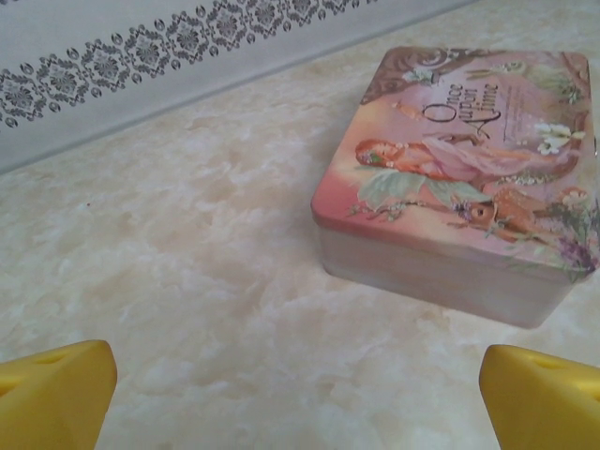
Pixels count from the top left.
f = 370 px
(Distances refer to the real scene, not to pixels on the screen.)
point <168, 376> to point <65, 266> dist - 7.2 inches.
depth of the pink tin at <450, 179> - 10.2 inches.
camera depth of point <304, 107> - 19.4 inches.
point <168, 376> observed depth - 11.4 inches.
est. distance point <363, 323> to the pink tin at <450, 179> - 5.0 inches.
